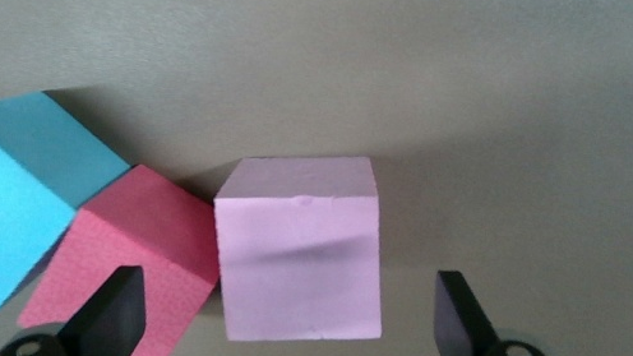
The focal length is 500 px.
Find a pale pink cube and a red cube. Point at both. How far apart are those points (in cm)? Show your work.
Pale pink cube: pixel (297, 248), depth ≈ 19.1 cm
Red cube: pixel (171, 262), depth ≈ 19.4 cm
Offset across the image ≈ 5.0 cm
Depth offset = 19.4 - 19.1 = 0.3 cm
Distance = √(offset across the image² + depth offset²) = √(5.0² + 0.3²) = 5.0 cm
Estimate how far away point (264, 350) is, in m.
0.263
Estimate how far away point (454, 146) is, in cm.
24.3
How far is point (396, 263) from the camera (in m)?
0.253
